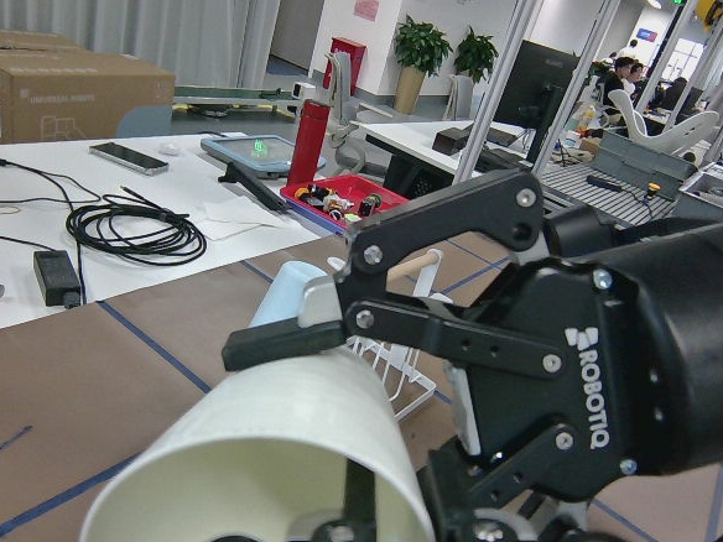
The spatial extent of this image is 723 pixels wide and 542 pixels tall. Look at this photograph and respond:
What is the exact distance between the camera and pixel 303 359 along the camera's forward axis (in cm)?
17.0

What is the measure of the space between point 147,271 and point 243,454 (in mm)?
814

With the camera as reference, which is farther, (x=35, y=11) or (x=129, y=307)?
(x=35, y=11)

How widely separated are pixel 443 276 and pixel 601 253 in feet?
2.909

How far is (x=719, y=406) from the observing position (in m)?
0.154

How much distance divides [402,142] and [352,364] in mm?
2013

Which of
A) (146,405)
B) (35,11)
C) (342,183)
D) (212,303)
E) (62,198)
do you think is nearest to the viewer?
(146,405)

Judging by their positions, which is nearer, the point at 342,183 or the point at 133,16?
the point at 342,183

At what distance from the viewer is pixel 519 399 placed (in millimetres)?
174

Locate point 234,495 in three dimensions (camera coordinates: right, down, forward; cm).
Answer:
(-4.2, 7.4, 18.8)

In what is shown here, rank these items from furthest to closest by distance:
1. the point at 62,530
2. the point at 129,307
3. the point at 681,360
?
the point at 129,307, the point at 62,530, the point at 681,360

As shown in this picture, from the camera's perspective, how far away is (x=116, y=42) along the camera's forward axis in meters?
3.642

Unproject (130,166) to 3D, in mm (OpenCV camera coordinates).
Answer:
(-508, -230, 1271)

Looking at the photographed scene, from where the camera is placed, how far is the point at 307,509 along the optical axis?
199 mm

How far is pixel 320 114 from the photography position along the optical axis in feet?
4.360

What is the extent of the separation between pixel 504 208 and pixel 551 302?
0.104 ft

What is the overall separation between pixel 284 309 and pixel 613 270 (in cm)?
43.0

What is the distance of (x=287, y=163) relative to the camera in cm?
148.2

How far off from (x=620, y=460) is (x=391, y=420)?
0.251 ft

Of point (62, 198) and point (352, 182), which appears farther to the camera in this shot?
point (352, 182)

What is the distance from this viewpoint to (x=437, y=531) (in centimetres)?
13.3

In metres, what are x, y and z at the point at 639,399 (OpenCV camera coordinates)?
(0.083, 0.038, 0.170)

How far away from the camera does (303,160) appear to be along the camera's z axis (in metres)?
1.376
